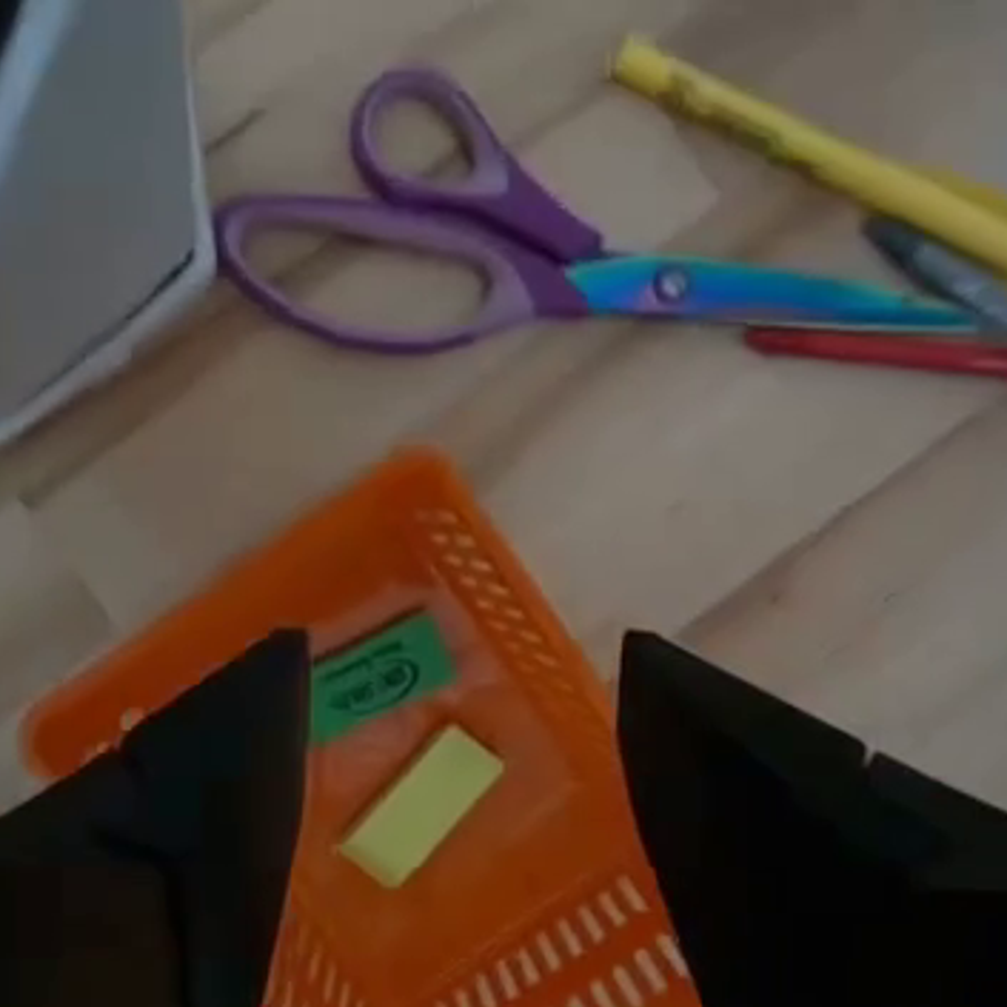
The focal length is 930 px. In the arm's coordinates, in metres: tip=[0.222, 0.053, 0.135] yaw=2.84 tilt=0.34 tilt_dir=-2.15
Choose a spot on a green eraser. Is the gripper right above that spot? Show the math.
Green eraser: at (380, 680)
Where the gripper would land: (376, 578)
Gap right in the picture ≈ 0.001 m
Gap up in the picture ≈ -0.028 m
Picture right, in the arm's axes = (cos(yaw), sin(yaw)) = (cos(2.84), sin(2.84)) = (-0.955, 0.297)
Picture up, in the arm's axes = (-sin(yaw), cos(yaw)) = (-0.297, -0.955)
Move = gap right × picture right + gap up × picture up = 0.001 × (-0.955, 0.297) + (-0.028) × (-0.297, -0.955) = (0.007, 0.027) m
New position = tip + move = (0.222, 0.053) + (0.007, 0.027) = (0.229, 0.080) m
Length of the move = √(0.007² + 0.027²) = 0.028 m
Lined up (within 0.02 m)? 0.028 ≥ 0.02, so no
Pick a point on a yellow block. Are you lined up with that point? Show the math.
Yellow block: at (426, 805)
Where the gripper would land: (376, 578)
Gap right in the picture ≈ 0.014 m
Gap up in the picture ≈ -0.063 m
Picture right, in the arm's axes = (cos(yaw), sin(yaw)) = (cos(2.84), sin(2.84)) = (-0.955, 0.297)
Picture up, in the arm's axes = (-sin(yaw), cos(yaw)) = (-0.297, -0.955)
Move = gap right × picture right + gap up × picture up = 0.014 × (-0.955, 0.297) + (-0.063) × (-0.297, -0.955) = (0.005, 0.064) m
New position = tip + move = (0.222, 0.053) + (0.005, 0.064) = (0.227, 0.117) m
Length of the move = √(0.005² + 0.064²) = 0.064 m
Lined up (within 0.02 m)? 0.064 ≥ 0.02, so no
